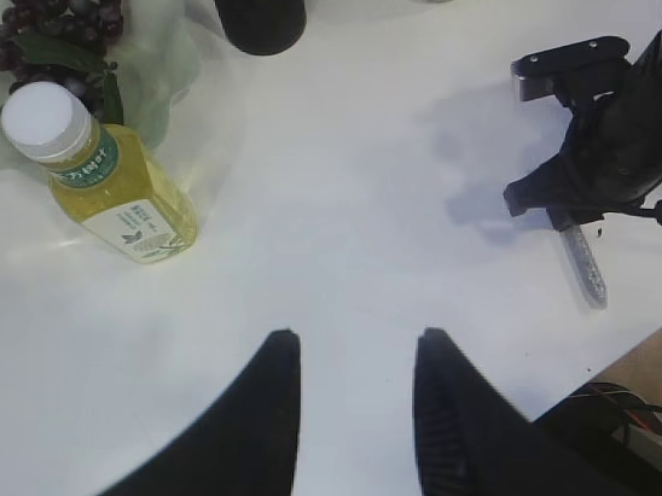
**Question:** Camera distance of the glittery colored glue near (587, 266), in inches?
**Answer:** 18.9 inches

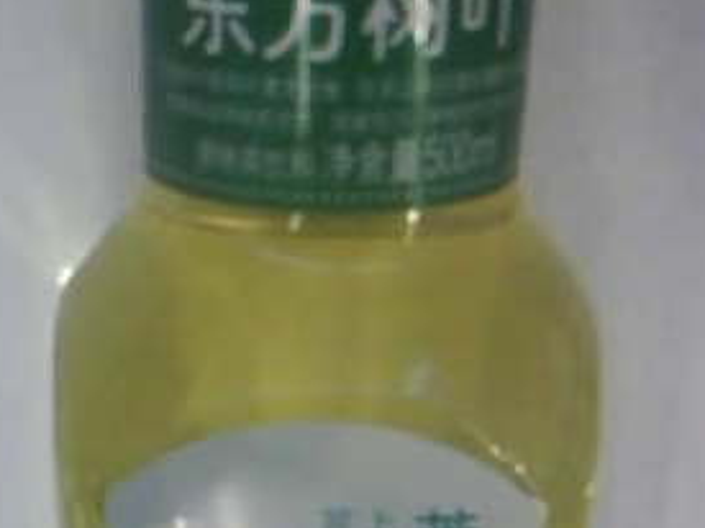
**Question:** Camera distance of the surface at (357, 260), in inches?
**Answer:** 4.8 inches

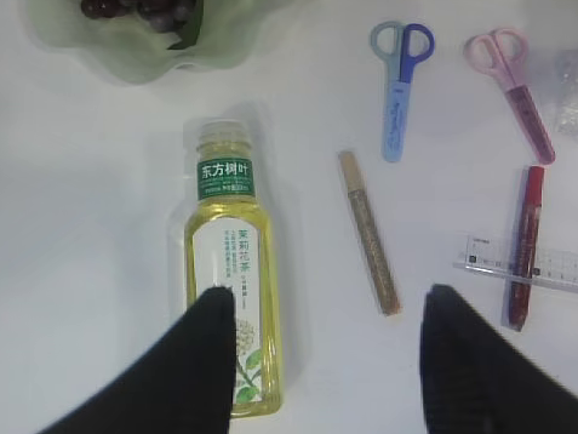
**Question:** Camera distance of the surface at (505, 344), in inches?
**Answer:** 3.7 inches

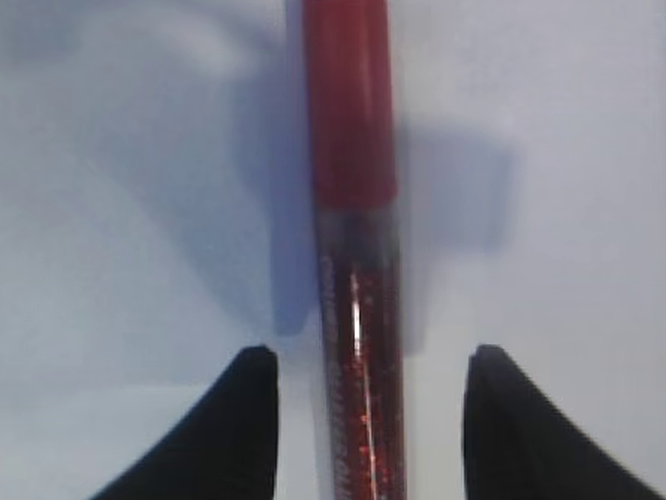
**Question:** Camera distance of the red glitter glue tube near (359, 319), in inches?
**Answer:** 4.8 inches

